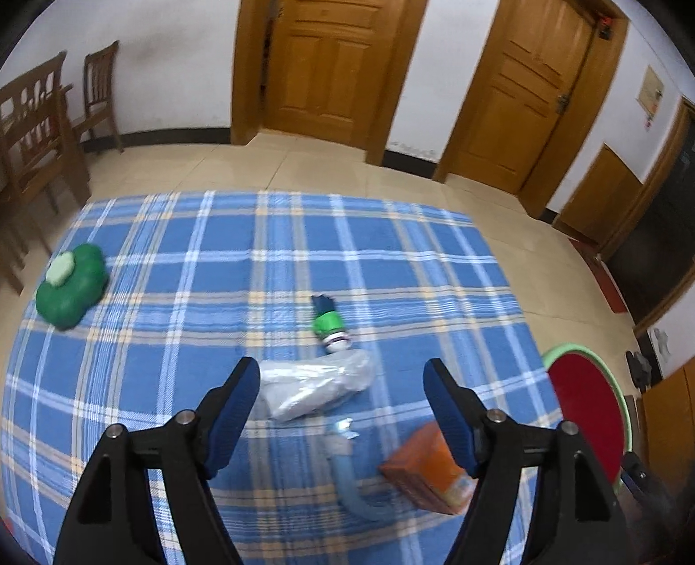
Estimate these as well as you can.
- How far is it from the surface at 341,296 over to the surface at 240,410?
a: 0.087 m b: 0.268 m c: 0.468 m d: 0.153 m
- d
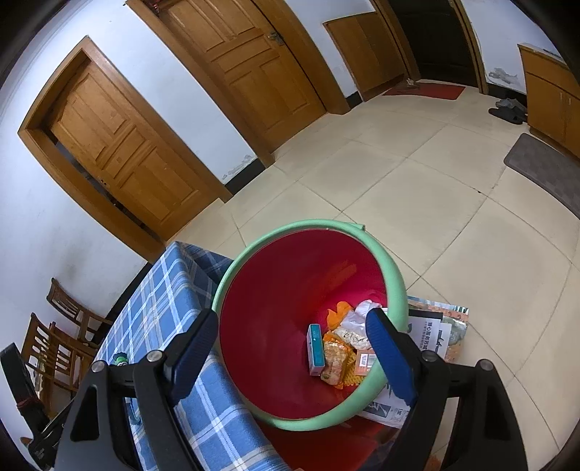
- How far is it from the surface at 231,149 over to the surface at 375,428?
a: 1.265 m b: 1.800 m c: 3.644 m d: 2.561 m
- b
